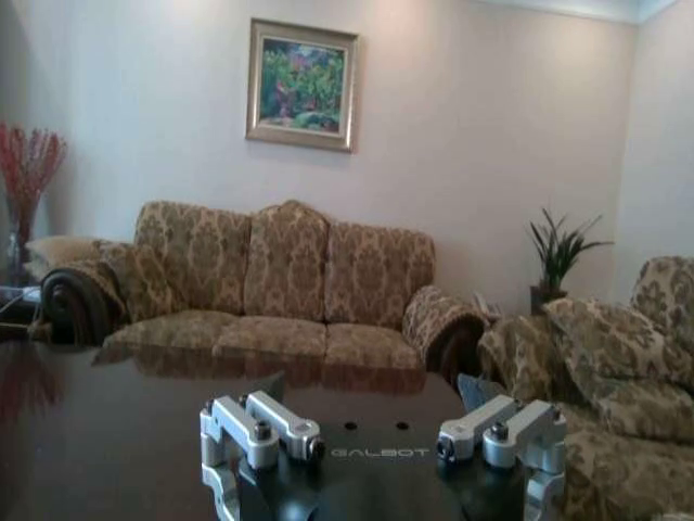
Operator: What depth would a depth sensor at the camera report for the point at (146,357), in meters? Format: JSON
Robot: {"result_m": 1.38}
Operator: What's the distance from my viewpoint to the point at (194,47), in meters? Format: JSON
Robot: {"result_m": 2.59}
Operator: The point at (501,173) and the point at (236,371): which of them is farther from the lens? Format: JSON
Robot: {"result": "point at (501,173)"}
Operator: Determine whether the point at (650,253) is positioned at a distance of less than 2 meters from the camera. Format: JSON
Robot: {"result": false}
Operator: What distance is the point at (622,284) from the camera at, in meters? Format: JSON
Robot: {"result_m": 2.80}
